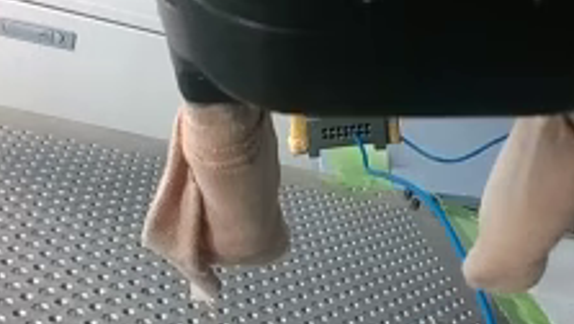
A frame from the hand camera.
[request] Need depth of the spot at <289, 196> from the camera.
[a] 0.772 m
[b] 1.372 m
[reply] a
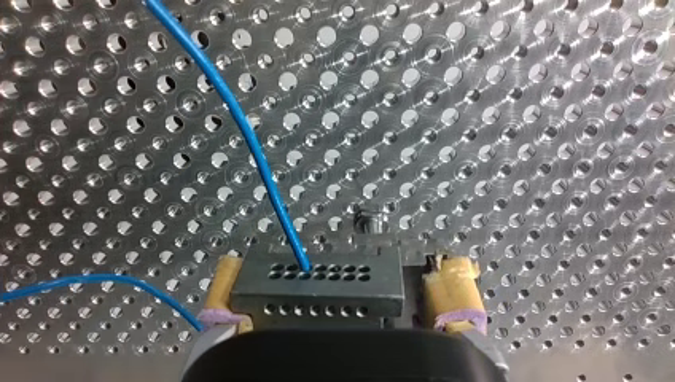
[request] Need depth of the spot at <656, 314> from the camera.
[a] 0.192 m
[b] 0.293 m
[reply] b
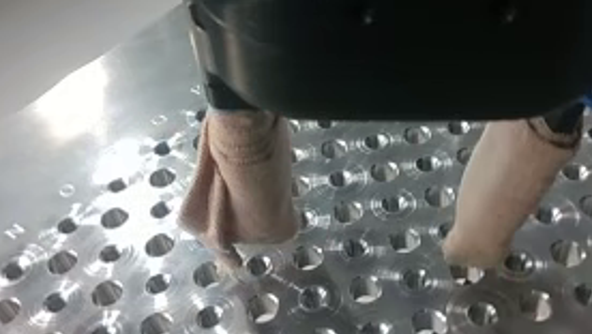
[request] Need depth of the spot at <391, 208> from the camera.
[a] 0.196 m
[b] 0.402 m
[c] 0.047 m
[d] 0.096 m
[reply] a
